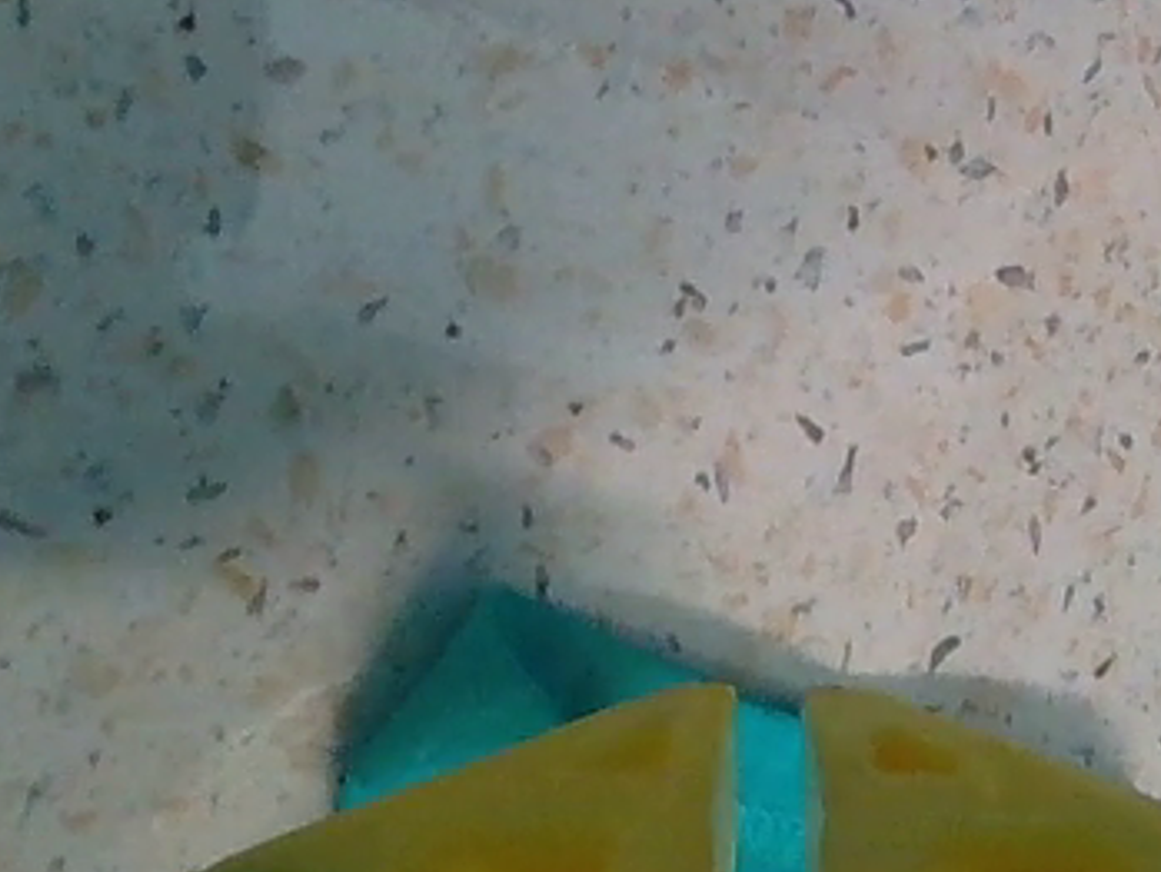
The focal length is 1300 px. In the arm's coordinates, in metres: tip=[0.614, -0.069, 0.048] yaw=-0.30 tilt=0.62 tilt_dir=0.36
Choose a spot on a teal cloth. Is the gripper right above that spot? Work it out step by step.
Teal cloth: at (527, 667)
Going straight down, the gripper lands at: (612, 617)
Gap right in the picture ≈ -0.009 m
Gap up in the picture ≈ -0.002 m
Picture right, in the arm's axes = (cos(yaw), sin(yaw)) = (cos(-0.30), sin(-0.30)) = (0.955, -0.296)
Picture up, in the arm's axes = (-sin(yaw), cos(yaw)) = (0.296, 0.955)
Move = gap right * picture right + gap up * picture up = -0.009 * (0.955, -0.296) + (-0.002) * (0.296, 0.955) = (-0.009, 0.001) m
Goal = tip + move = (0.614, -0.069) + (-0.009, 0.001) = (0.605, -0.068) m
Distance to move = sqrt((-0.009)^2 + 0.001^2) = 0.009 m
Lined up (within 0.02 m)? 0.009 < 0.02, so yes
